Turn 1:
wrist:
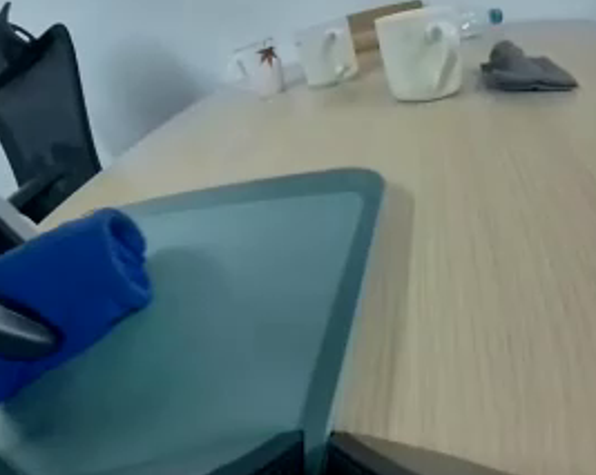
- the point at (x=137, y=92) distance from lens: 1.058 meters
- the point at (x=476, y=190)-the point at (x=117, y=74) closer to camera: the point at (x=476, y=190)
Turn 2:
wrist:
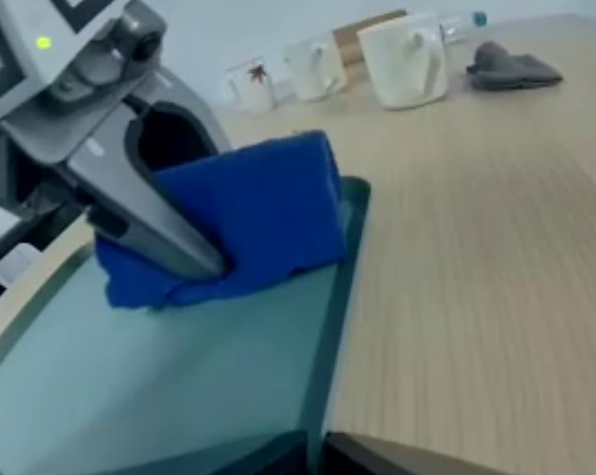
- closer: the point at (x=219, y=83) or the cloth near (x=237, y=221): the cloth near (x=237, y=221)
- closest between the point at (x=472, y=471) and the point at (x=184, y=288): the point at (x=472, y=471)
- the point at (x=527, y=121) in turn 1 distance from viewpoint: 0.236 meters
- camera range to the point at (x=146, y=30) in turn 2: 0.136 meters
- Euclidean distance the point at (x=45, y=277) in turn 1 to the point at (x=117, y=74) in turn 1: 1.149 meters
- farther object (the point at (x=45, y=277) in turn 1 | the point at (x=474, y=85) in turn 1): the point at (x=474, y=85) in turn 1
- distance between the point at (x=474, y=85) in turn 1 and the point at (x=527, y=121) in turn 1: 0.127 meters
